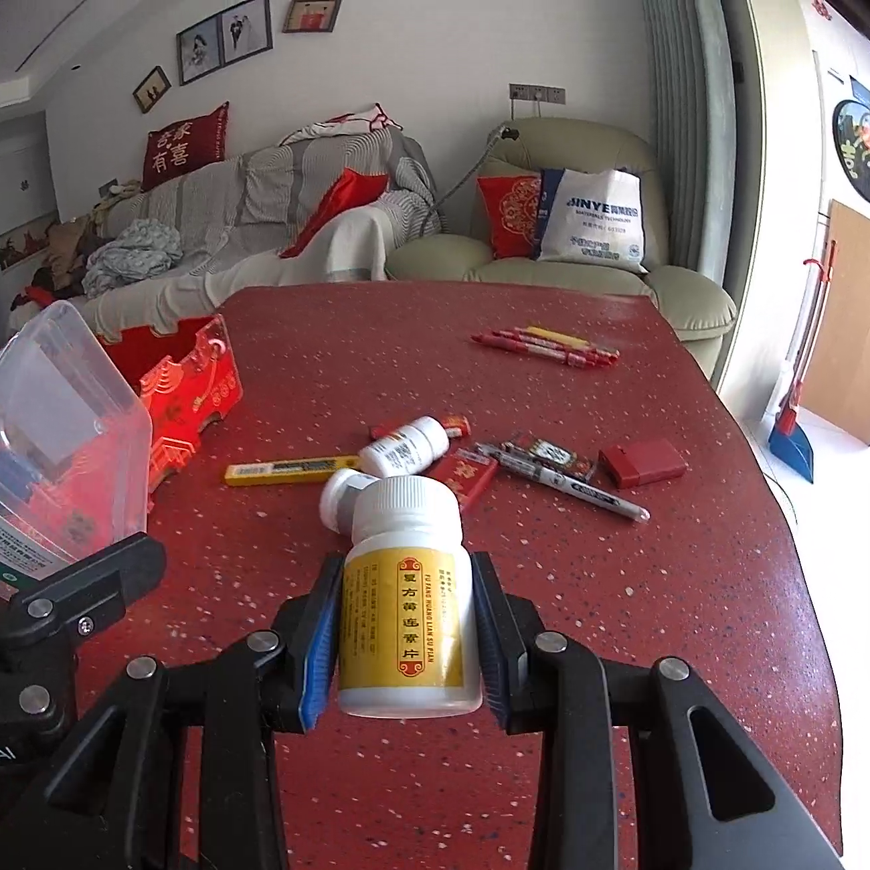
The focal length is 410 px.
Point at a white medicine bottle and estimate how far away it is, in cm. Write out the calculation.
Location: (407, 602)
Edge pixels: (342, 596), (472, 596)
Apparent span = 472 - 342 = 130 px
True span: about 3.1 cm
Distance = focal length * true span / apparent span = 410 * 3.1 / 130 = 9.8 cm
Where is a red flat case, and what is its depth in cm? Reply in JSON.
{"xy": [641, 464], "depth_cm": 26.7}
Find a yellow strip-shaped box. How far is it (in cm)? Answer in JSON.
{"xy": [290, 470], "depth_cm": 29.0}
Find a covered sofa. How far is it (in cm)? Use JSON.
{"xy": [270, 200], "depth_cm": 157.1}
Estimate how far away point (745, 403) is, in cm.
116.0
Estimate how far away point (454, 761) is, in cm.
14.5
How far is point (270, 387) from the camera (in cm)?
40.9
